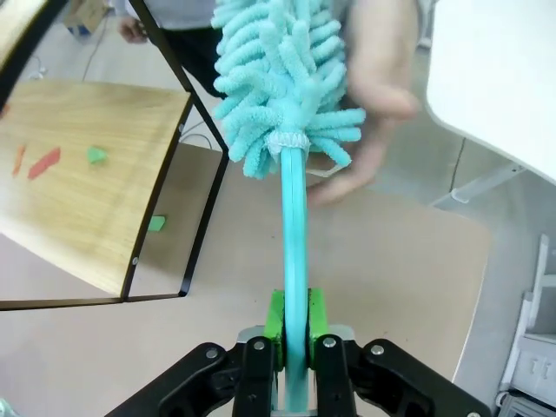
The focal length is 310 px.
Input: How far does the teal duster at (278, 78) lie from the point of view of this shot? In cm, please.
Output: 12.3 cm.
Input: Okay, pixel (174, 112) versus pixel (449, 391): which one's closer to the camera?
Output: Pixel (449, 391).
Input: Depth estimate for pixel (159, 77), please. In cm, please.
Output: 147.6 cm.
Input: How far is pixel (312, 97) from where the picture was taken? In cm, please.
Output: 12.1 cm.
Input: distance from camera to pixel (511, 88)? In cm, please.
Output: 43.5 cm.
